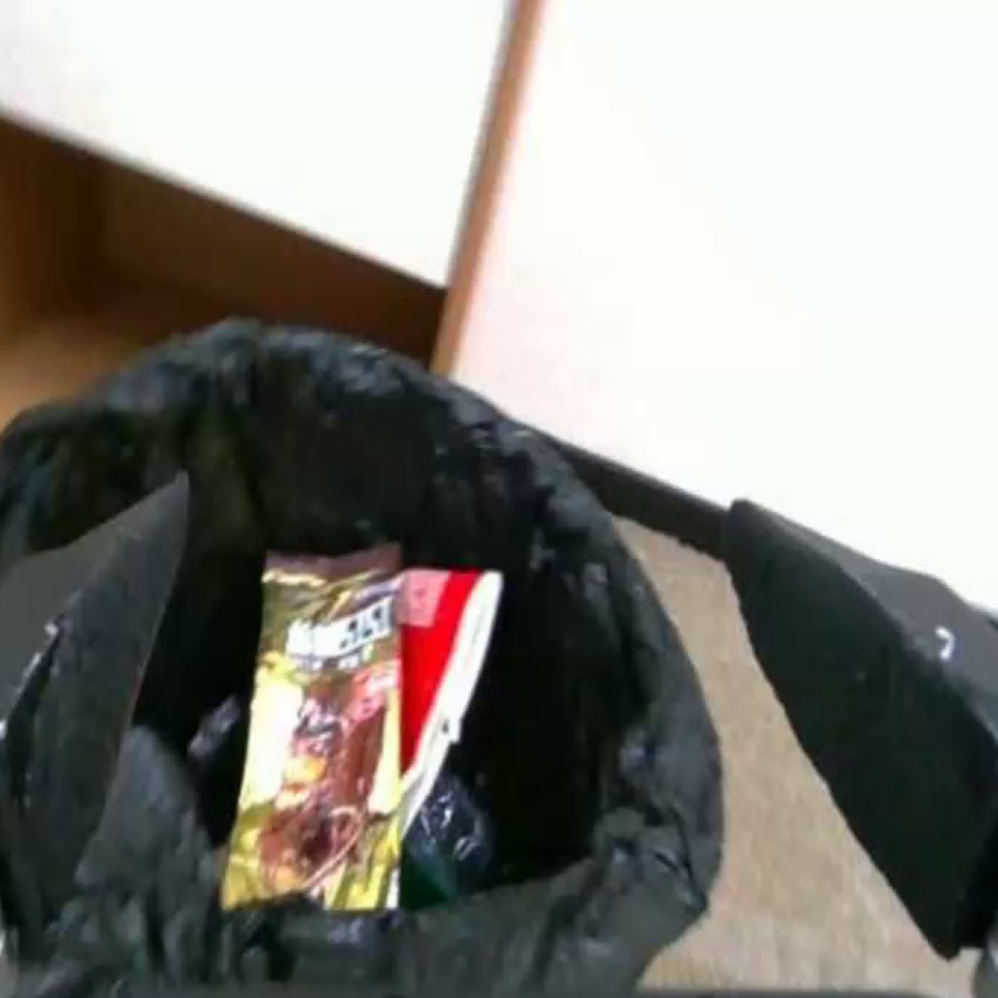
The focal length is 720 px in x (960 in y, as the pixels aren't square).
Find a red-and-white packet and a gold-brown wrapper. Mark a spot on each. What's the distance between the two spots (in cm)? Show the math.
Red-and-white packet: at (448, 643), depth ≈ 34.9 cm
Gold-brown wrapper: at (321, 744), depth ≈ 33.9 cm
Difference in the image plane ≈ 7.0 cm
Depth difference = 34.9 − 33.9 = 1.0 cm
Straight-line distance = √(difference in the image plane² + depth difference²) = √(7.0² + 1.0²) = 7.1 cm
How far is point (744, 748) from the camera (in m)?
0.670
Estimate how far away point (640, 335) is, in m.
0.745
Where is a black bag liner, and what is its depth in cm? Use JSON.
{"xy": [637, 643], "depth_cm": 27.6}
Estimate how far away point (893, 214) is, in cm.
65.6
